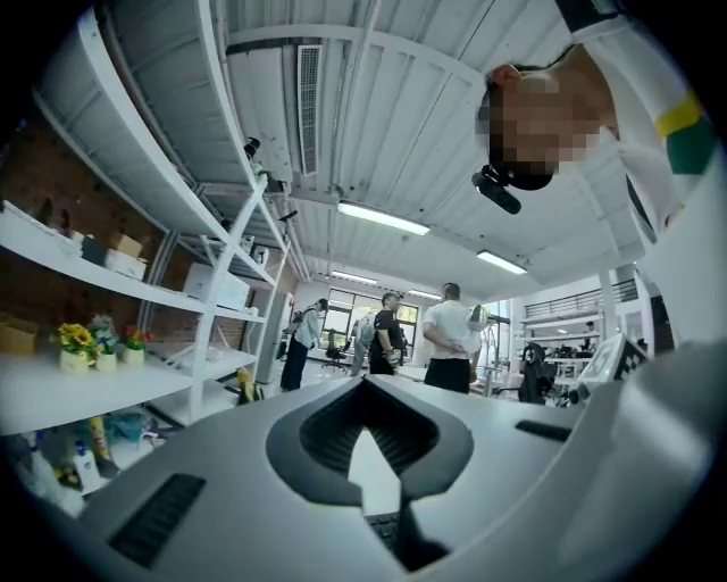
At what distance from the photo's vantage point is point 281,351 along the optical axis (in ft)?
8.14

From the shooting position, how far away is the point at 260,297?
8.316 feet

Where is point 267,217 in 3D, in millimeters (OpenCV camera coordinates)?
(-828, -638, 1300)

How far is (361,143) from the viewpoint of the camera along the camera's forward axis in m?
1.50

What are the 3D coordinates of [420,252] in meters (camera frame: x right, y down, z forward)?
(1.208, -0.816, 3.468)

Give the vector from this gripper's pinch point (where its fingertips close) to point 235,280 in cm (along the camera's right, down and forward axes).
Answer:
(-101.1, -14.2, 105.4)

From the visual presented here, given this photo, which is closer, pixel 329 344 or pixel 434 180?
pixel 434 180

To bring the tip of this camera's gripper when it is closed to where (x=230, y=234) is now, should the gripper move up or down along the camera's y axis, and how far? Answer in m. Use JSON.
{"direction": "up", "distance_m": 0.408}

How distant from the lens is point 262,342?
238.2cm

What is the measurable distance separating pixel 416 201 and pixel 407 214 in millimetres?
301

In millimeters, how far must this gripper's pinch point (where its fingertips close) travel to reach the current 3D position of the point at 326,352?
4966

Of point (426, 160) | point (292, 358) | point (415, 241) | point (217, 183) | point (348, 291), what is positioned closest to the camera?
point (217, 183)

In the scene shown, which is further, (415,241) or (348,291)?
(348,291)

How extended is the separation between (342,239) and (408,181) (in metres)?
1.91

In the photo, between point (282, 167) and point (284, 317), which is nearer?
point (282, 167)

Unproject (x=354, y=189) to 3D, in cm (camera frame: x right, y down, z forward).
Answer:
(-11.9, -142.1, 217.1)

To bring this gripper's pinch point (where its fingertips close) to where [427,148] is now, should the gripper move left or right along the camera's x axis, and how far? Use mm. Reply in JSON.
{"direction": "right", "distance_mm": 659}

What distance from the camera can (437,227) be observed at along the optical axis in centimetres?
258.4

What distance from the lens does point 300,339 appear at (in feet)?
7.96

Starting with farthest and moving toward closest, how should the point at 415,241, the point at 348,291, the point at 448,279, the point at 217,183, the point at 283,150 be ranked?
the point at 348,291
the point at 448,279
the point at 415,241
the point at 283,150
the point at 217,183

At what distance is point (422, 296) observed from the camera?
488.6 centimetres

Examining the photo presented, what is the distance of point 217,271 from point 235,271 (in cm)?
94.4

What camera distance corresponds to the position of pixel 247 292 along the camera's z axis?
1384 millimetres

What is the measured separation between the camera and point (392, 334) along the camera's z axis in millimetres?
1995

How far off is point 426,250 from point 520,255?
194.6cm

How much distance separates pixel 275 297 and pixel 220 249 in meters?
1.65

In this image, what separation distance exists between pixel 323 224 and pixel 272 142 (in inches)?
72.47
